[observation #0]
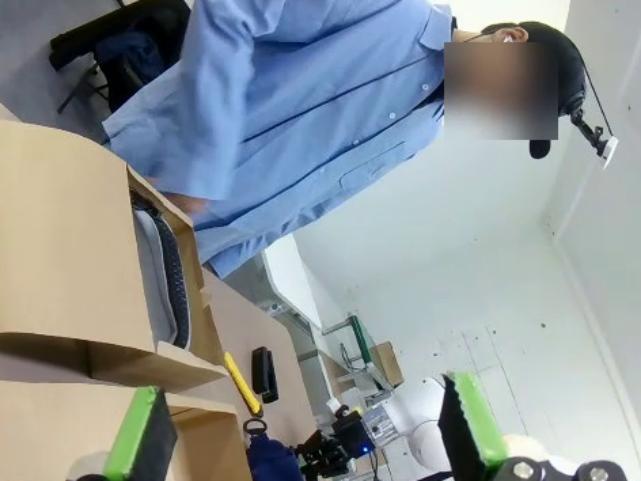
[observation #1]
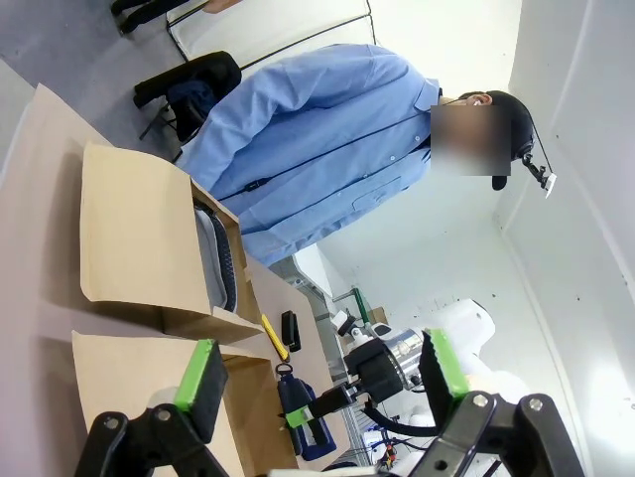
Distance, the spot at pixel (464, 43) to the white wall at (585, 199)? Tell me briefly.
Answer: They're about 166.5 cm apart.
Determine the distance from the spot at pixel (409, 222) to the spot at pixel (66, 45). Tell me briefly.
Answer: About 354.0 cm apart.
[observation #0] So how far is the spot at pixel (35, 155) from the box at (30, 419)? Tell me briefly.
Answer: Close to 25.4 cm.
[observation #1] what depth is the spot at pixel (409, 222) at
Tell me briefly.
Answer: I'd say 389.3 cm.
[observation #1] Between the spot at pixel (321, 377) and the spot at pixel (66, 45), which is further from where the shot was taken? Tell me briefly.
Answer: The spot at pixel (66, 45) is more distant.
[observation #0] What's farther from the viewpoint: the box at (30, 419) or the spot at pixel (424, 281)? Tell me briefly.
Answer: It's the spot at pixel (424, 281).
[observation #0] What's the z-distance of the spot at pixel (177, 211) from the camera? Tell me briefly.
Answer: The depth is 67.2 cm.
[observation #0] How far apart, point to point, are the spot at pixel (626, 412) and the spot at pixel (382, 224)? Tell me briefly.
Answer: The distance is about 251.0 cm.
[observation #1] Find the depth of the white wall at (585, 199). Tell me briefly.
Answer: About 230.5 cm from the camera.
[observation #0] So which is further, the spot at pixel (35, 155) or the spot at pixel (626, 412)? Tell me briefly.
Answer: It's the spot at pixel (626, 412).
